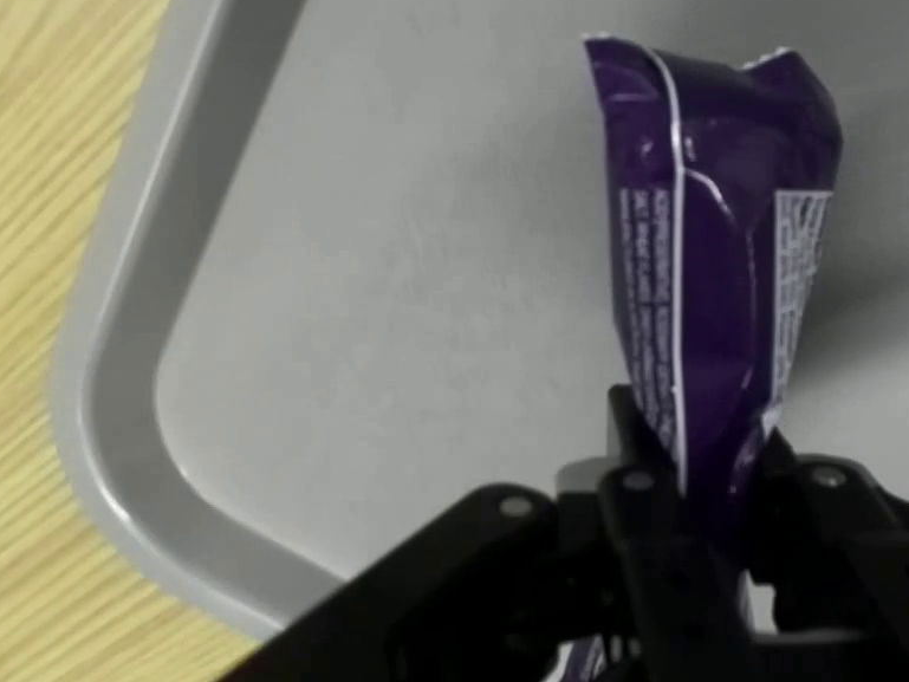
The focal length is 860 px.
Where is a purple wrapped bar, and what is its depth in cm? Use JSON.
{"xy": [724, 241], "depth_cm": 12.3}
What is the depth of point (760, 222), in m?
0.123
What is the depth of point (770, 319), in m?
0.128
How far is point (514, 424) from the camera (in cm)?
21.7
